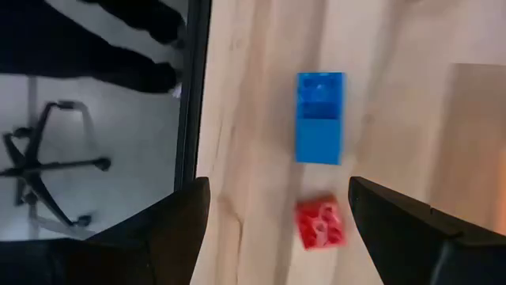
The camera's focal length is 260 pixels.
**What is the two-direction offset between the gripper axis and the red block located at (319,220), in cm?**
right by 3.4 centimetres, down by 6.4 centimetres

**What is the two-direction offset between the gripper axis and the blue block located at (320,86), in cm?**
right by 3.2 centimetres, up by 3.0 centimetres

**how far forward along the approach axis is the red block located at (319,220) relative to the finger tips
(Unit: cm)**
6.1 centimetres

**Quick check: fingertips to the blue block located at (320,86), along the approach axis, how far, in cm?**
8.2 centimetres

